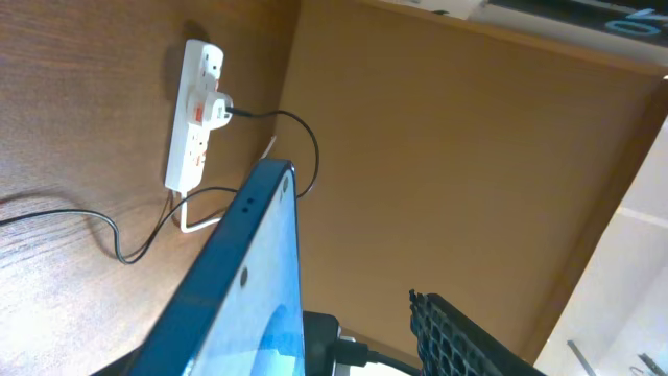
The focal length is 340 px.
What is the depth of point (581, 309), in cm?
240.8
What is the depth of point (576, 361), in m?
2.498
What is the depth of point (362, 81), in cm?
79.1
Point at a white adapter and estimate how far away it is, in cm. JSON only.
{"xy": [203, 115], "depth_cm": 42.9}
